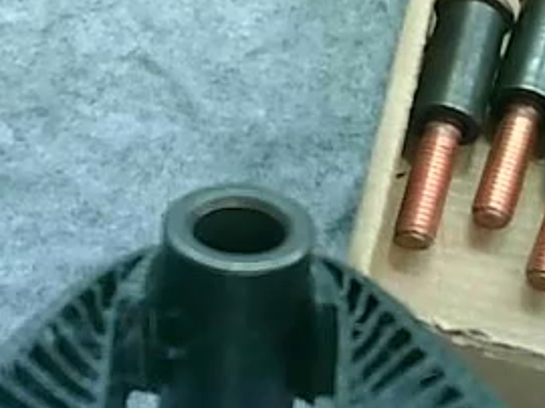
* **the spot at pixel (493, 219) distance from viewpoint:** 21.1 cm
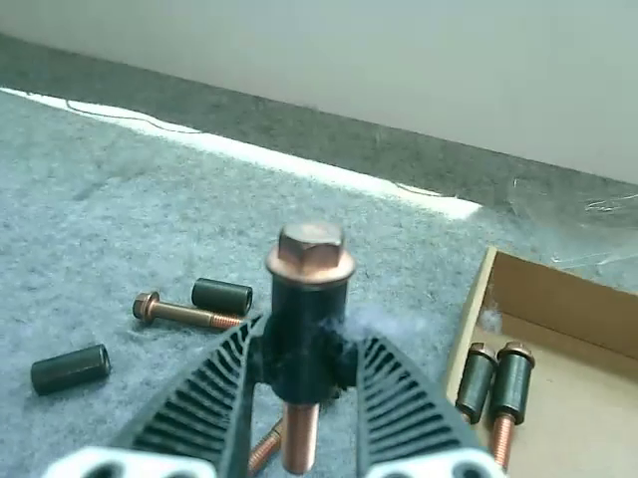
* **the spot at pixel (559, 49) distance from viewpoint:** 37.8 cm
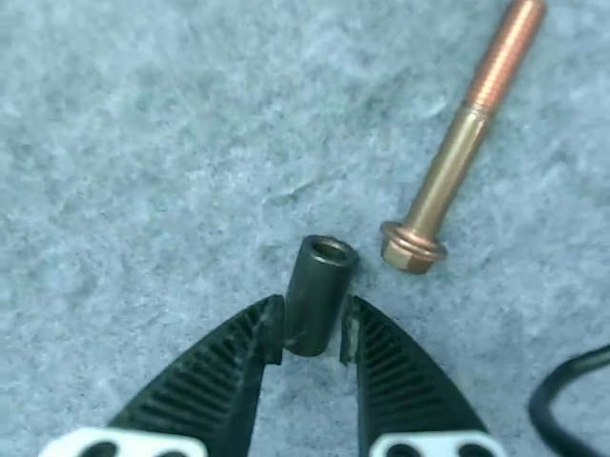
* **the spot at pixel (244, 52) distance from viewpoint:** 11.4 cm
